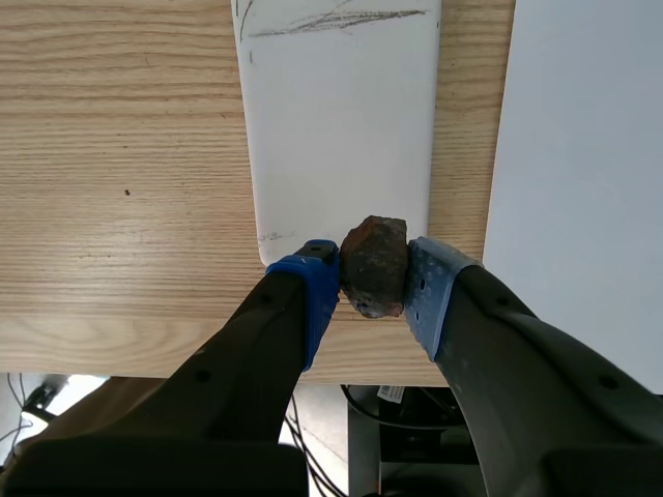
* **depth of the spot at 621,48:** 12.4 centimeters
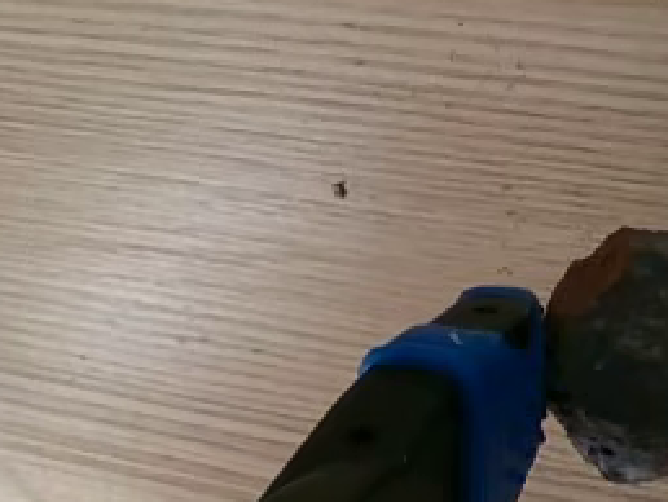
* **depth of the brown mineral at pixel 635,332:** 11.9 centimeters
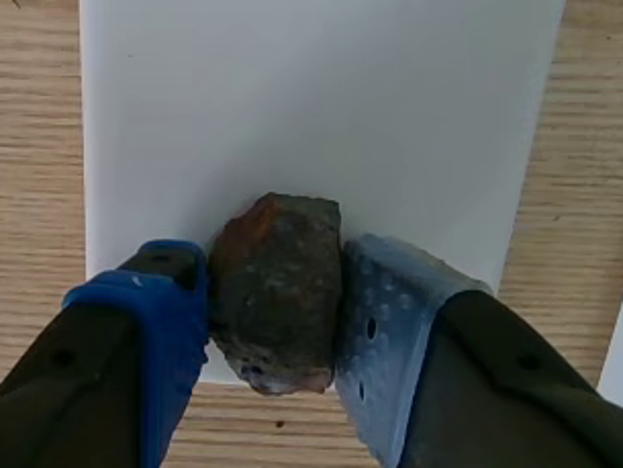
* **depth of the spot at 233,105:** 10.3 centimeters
